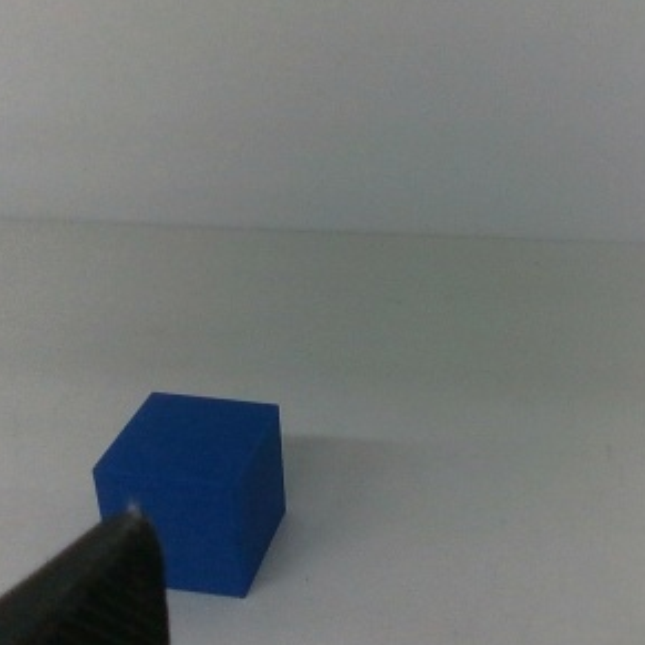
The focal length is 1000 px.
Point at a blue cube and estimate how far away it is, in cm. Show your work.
Location: (191, 493)
Opposite edges: (179, 589), (199, 398)
Size in the image = √((199 - 179)² + (589 - 398)²) = 192 px
Actual size ≈ 6.9 cm
Depth = focal length · actual size / size in the image = 1000 · 6.9 / 192 = 35.9 cm
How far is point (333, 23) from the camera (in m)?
0.586
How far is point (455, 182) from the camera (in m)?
0.627
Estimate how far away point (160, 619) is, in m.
0.116
